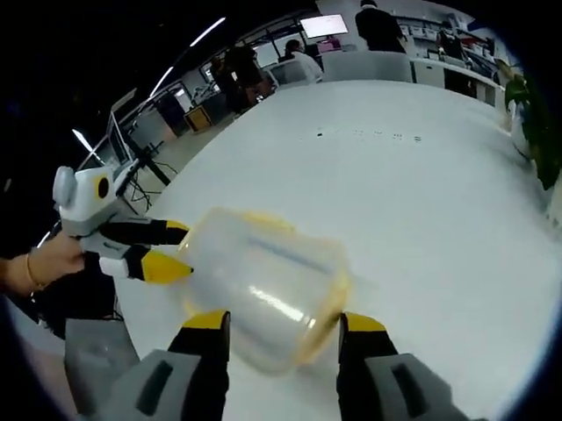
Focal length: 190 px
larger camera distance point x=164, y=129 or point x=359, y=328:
point x=164, y=129
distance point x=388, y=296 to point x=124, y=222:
31.9 cm
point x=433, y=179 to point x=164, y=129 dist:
674.4 cm
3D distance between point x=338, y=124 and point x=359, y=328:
43.8 cm
